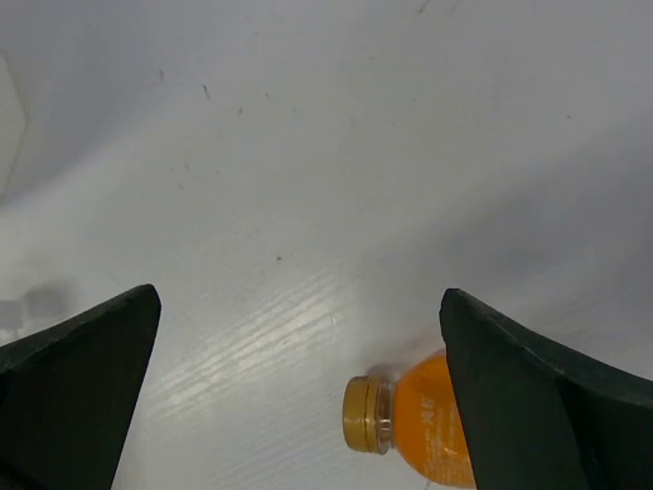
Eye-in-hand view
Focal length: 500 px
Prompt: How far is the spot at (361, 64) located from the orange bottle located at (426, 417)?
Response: 20.3 cm or so.

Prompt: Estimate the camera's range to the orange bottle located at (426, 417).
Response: I'd estimate 23.4 cm.

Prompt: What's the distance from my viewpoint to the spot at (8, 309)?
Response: Maybe 34.2 cm.

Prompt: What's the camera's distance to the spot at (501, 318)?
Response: About 11.8 cm from the camera.

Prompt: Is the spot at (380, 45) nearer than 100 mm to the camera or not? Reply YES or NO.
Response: NO.

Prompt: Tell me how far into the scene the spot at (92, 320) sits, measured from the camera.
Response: It's roughly 11.0 cm from the lens.

